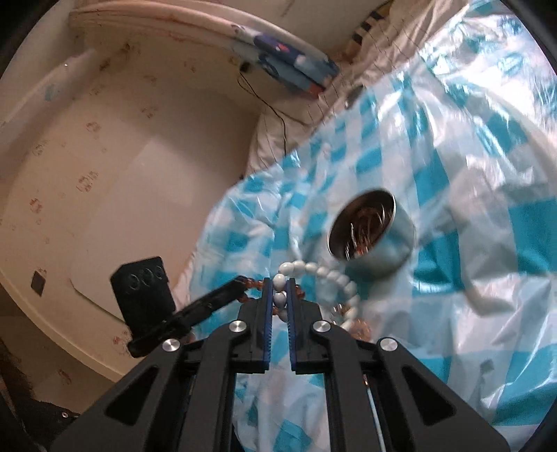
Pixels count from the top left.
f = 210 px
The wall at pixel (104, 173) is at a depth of 74.4 cm.
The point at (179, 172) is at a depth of 92.2 cm.
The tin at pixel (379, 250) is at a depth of 19.1 cm.
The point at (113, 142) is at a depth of 78.6 cm.
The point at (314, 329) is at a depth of 7.6 cm.
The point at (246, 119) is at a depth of 114.4 cm.
